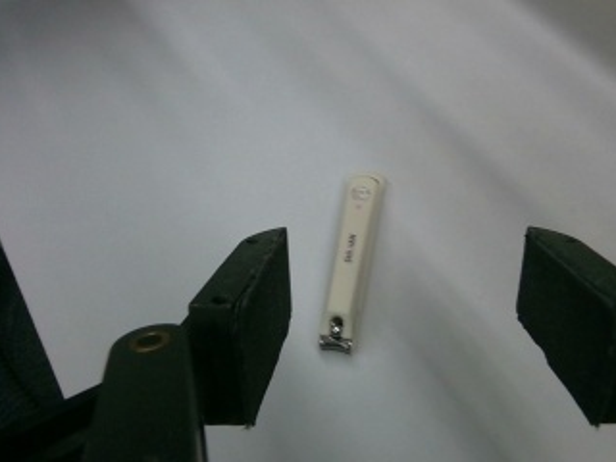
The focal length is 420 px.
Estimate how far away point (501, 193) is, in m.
0.172
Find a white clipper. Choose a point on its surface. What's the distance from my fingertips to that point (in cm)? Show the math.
Where the fingertips would meet: at (403, 255), depth ≈ 11.2 cm
White clipper: at (366, 183), depth ≈ 17.0 cm
Forward = object depth - fingertip depth = 17.0 - 11.2 = 5.8 cm
Right of the fingertips ≈ -1.0 cm
Down from the fingertips ≈ -2.5 cm
Straight-line distance = sqrt(forward^2 + right^2 + down^2) = sqrt(5.8^2 + (-1.0)^2 + (-2.5)^2) = 6.4 cm
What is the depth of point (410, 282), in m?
0.158
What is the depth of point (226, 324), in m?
0.066
